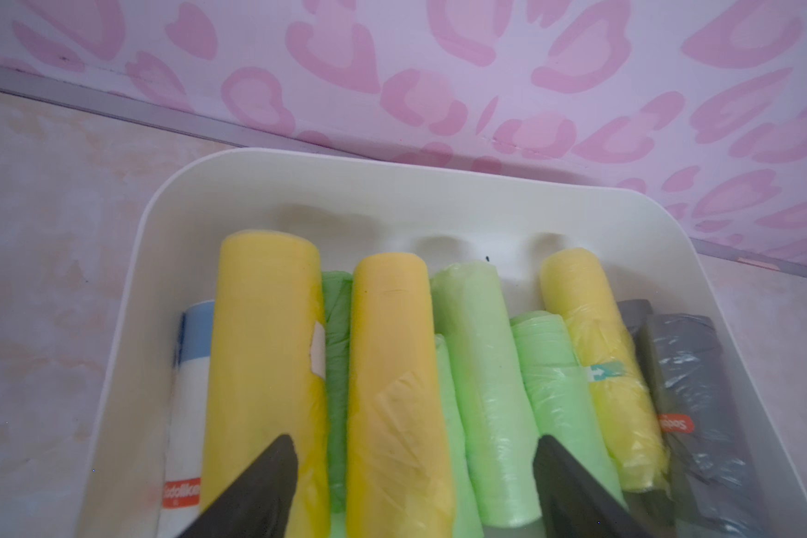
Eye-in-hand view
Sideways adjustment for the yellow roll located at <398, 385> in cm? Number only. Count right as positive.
-0.8

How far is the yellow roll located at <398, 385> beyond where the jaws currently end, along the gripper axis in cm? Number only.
4.2

